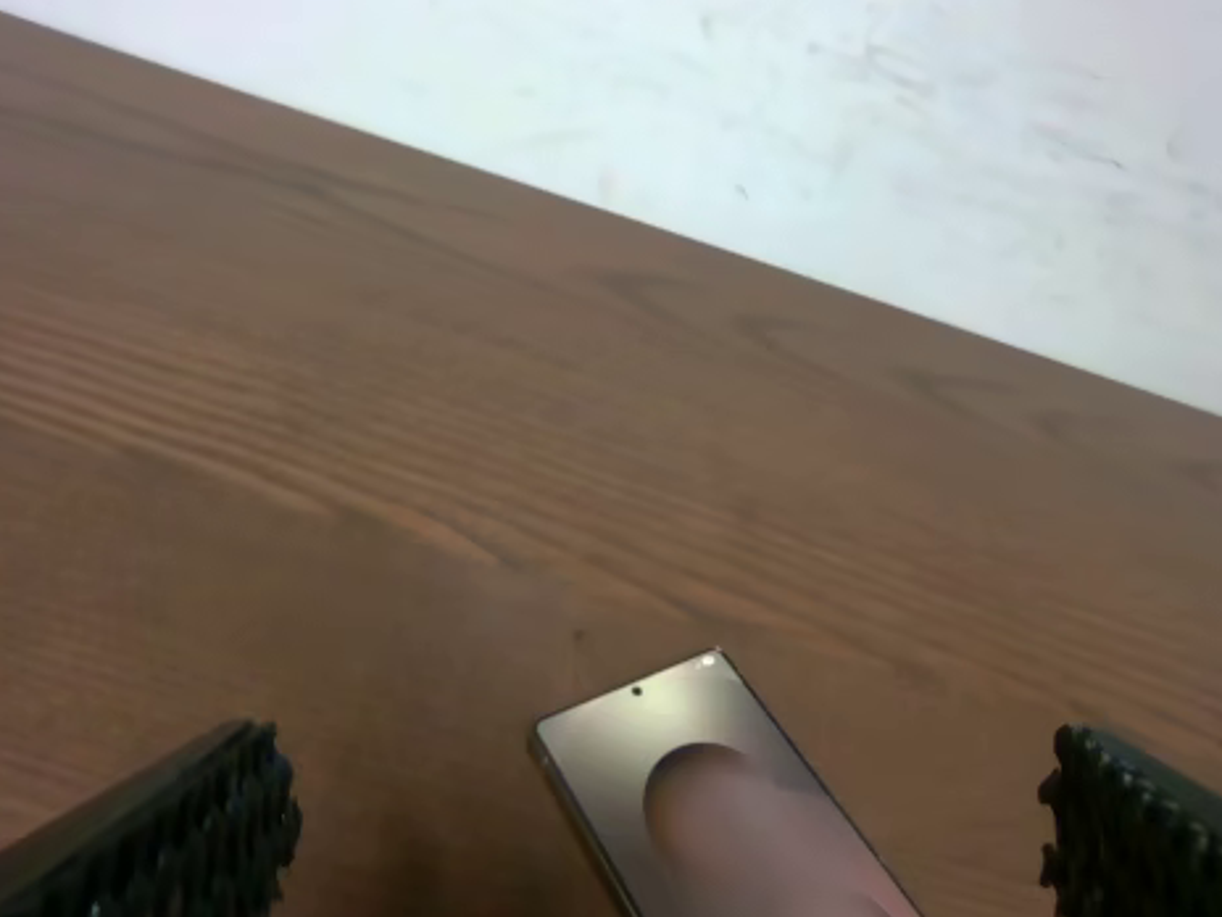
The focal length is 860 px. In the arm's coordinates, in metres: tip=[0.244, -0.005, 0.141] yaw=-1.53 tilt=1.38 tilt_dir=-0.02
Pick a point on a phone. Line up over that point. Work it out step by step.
Phone: pixel (730, 852)
Where the gripper would land: below the picture
Error right in the picture ~ 0.059 m
Error up in the picture ~ 0.075 m
Picture right, in the arm's axes = (cos(yaw), sin(yaw)) = (cos(-1.53), sin(-1.53)) = (0.041, -0.999)
Picture up, in the arm's axes = (-sin(yaw), cos(yaw)) = (0.999, 0.041)
Move = error right * picture right + error up * picture up = 0.059 * (0.041, -0.999) + 0.075 * (0.999, 0.041) = (0.077, -0.056) m
Target = tip + move = (0.244, -0.005) + (0.077, -0.056) = (0.321, -0.061) m
Distance to move = sqrt(0.077**2 + (-0.056)**2) = 0.095 m
Lined up before moving (within 0.02 m)? 0.095 >= 0.02, so no
